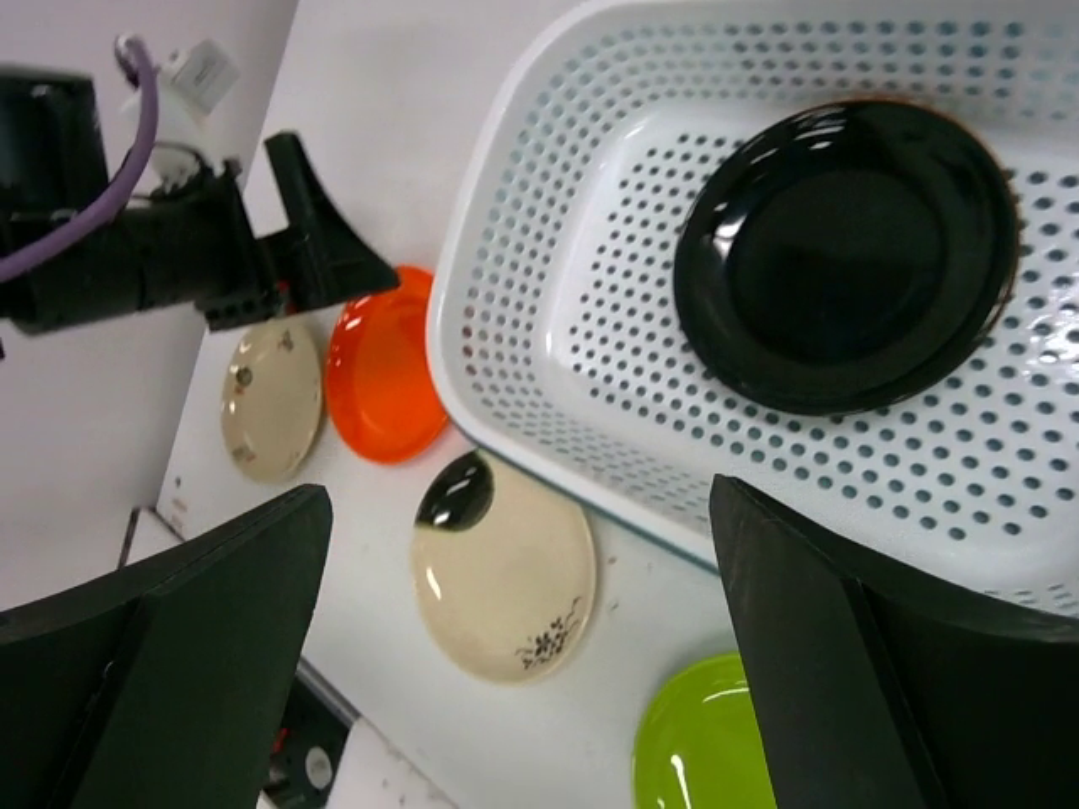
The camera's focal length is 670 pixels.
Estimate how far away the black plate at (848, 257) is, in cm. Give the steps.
Actual size ≈ 14.5 cm
Opposite edges: (798, 114), (893, 401)
Size in pixels = √((893 - 798)² + (401 - 114)²) = 302 px
Depth = focal length × actual size / size in pixels = 670 × 14.5 / 302 = 32.2 cm
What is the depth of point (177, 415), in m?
0.750
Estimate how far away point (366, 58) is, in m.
0.585
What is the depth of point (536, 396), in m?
0.408
